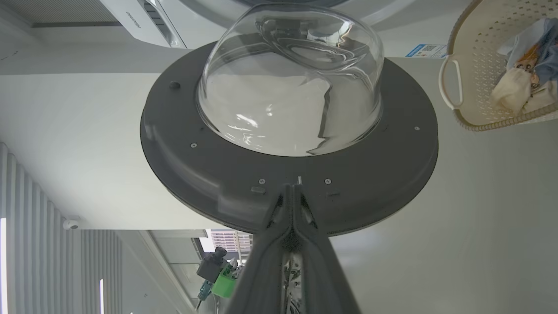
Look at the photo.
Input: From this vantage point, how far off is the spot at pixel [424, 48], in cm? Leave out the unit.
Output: 57
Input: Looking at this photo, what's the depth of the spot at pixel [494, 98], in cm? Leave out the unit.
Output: 42
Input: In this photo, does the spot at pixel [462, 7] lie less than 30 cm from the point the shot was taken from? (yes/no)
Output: No.
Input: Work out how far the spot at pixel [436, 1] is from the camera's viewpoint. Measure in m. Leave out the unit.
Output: 0.40
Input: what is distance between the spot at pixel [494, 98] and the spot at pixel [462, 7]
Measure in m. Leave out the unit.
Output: 0.17
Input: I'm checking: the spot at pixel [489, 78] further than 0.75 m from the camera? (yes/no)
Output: No.
